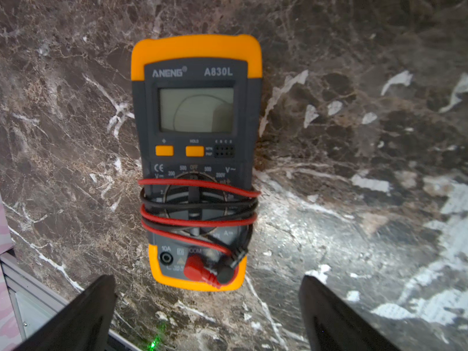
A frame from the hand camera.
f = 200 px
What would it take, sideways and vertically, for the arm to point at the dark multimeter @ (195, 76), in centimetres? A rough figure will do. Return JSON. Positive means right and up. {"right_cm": -1, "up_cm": 8}
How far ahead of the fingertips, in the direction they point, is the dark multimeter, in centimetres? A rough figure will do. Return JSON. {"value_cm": 5}
